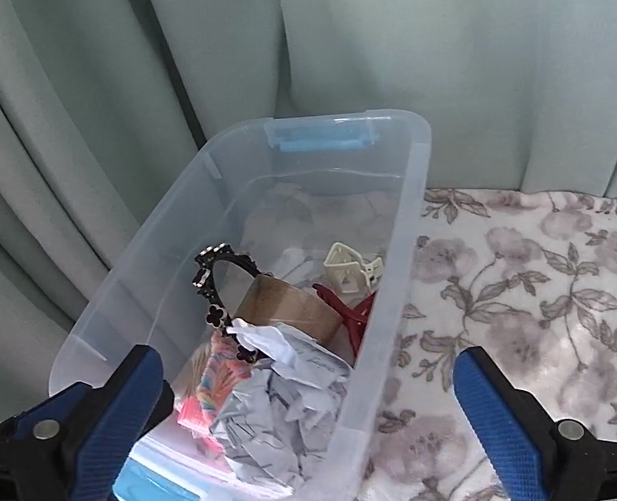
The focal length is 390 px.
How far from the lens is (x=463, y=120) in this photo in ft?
1.14

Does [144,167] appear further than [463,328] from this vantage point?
Yes

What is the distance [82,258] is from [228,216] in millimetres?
150

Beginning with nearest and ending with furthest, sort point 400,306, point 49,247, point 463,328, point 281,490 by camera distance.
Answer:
1. point 281,490
2. point 400,306
3. point 49,247
4. point 463,328

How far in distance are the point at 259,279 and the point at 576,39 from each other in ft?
1.08

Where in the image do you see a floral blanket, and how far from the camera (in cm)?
(580, 300), 29.6 cm

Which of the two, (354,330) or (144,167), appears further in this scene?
(144,167)

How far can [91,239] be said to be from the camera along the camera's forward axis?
0.960 ft

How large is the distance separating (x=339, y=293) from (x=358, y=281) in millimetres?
26

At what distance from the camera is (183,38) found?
0.34 metres

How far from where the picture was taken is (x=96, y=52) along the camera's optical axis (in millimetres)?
291

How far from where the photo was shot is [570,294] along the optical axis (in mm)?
304

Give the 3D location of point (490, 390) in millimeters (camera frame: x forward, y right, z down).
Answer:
(85, 46, 35)

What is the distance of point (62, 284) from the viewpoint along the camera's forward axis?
0.963 ft

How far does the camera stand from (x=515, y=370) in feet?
0.92

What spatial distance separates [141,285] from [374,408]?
0.674 feet

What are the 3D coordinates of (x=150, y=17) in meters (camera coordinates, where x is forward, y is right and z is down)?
(0.338, -0.172, -0.252)

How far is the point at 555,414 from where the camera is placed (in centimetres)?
24.2
